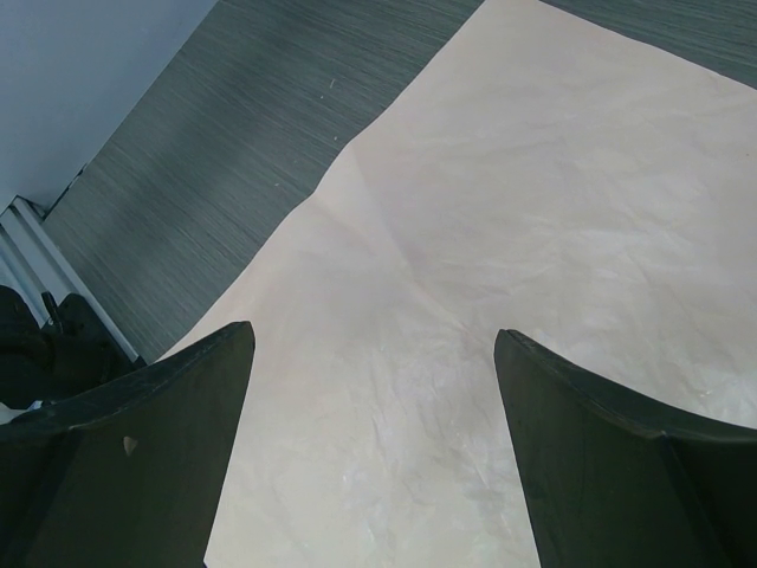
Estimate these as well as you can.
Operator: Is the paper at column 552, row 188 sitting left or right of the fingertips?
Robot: right
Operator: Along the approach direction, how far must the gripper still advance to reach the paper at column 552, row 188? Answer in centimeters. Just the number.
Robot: 20.1
